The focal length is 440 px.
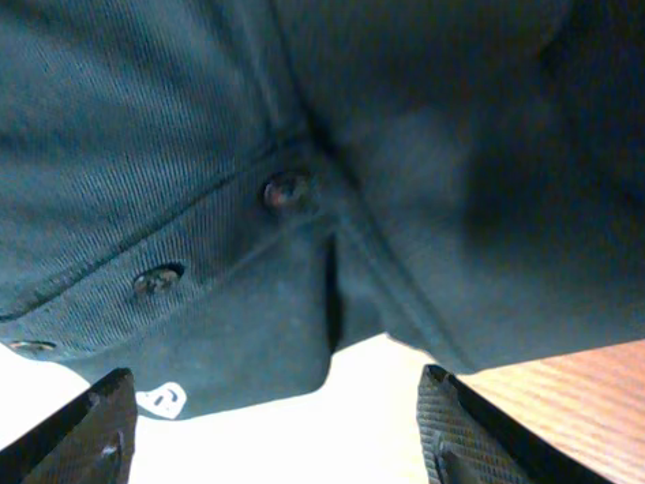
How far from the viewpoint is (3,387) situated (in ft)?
0.653

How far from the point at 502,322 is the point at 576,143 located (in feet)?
0.205

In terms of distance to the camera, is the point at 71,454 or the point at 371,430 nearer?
the point at 71,454

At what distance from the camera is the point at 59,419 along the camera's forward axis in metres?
0.066

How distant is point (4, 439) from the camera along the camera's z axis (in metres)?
0.212

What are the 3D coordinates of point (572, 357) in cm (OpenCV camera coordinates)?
(9.1, 4.3, 17.3)

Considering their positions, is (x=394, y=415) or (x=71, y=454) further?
(x=394, y=415)

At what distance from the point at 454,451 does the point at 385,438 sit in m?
0.121

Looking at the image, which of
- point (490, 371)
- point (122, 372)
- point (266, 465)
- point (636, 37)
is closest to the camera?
point (122, 372)

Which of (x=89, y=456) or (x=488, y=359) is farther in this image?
(x=488, y=359)

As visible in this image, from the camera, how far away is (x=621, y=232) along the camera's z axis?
0.152 m

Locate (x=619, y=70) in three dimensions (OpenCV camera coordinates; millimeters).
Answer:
(84, -49, 135)

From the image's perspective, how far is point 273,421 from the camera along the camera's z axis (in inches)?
7.64

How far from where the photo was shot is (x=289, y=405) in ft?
0.623

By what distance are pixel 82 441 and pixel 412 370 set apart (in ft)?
0.447

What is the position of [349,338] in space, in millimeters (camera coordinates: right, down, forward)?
(10, 36, 168)

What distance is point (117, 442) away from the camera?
0.263 feet

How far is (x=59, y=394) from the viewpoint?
0.198 meters

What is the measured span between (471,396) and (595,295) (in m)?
0.098

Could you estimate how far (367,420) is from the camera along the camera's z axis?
19.0 cm

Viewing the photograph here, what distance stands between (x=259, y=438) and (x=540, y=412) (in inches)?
4.59

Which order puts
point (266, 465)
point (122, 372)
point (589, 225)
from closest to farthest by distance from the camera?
point (122, 372), point (589, 225), point (266, 465)

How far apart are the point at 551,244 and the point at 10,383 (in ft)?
0.786
